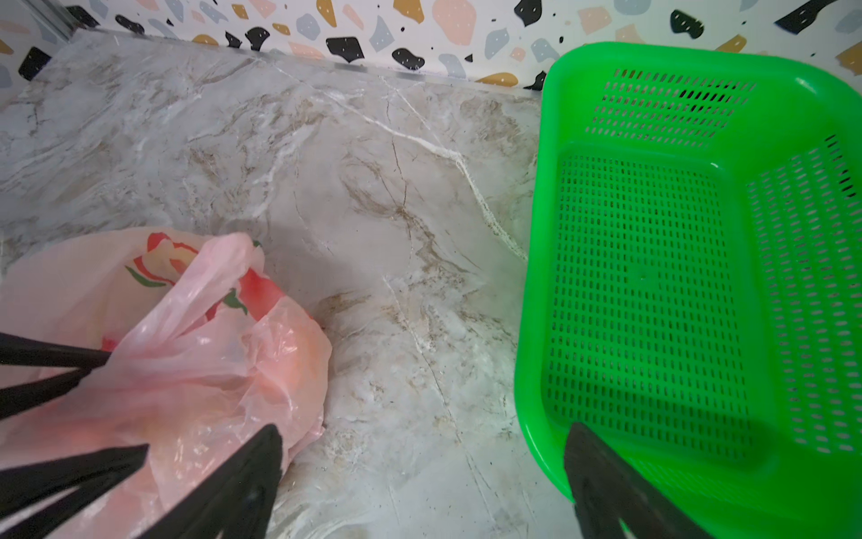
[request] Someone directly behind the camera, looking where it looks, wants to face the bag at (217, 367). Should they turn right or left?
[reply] left
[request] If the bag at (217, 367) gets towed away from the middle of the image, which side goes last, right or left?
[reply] right
